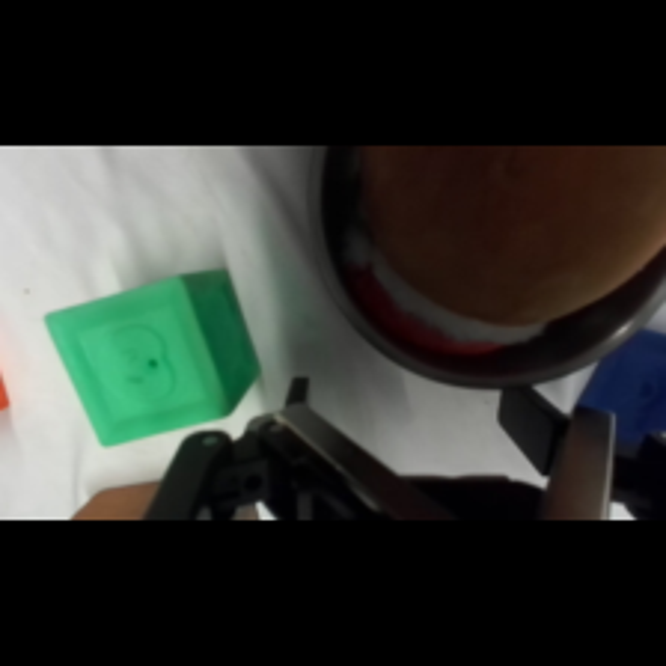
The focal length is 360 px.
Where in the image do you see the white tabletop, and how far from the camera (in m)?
(165, 209), 0.171 m

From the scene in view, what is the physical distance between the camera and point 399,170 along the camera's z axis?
10.4cm

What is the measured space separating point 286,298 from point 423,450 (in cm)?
10.7

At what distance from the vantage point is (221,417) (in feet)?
0.462

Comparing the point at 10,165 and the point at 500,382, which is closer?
the point at 500,382

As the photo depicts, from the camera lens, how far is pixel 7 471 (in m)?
0.203

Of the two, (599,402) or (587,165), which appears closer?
(587,165)

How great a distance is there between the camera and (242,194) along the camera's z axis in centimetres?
16.8

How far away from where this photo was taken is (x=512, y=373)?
0.443ft

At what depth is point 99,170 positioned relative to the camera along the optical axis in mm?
168

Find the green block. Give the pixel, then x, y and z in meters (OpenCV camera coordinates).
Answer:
[150,358], at (-0.070, 0.008, 0.136)

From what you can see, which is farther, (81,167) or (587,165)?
(81,167)

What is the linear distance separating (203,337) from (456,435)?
13.6cm

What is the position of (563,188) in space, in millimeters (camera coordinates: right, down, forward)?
(54, -35, 85)

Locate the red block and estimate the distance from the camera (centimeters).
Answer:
[4, 390], 19.2 centimeters

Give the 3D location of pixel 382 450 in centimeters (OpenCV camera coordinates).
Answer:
(2.6, 6.1, 19.2)

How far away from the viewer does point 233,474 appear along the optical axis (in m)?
0.100

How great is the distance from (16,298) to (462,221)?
0.213m

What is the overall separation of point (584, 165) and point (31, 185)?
222 millimetres

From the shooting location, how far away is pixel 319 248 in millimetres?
130
